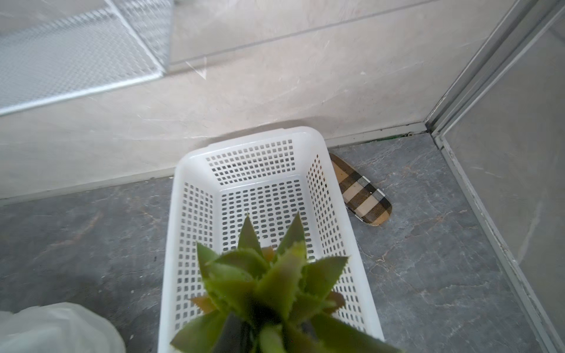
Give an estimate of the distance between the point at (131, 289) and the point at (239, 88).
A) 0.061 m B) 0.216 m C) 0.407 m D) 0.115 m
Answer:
C
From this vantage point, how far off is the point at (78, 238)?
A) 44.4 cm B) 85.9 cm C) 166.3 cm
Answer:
A
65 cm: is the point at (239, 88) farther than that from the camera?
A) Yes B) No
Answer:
B
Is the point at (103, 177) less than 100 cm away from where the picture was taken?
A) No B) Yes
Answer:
B
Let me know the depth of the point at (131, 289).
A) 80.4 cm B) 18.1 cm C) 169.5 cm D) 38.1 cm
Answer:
D
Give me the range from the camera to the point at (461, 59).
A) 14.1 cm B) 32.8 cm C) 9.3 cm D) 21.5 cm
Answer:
B
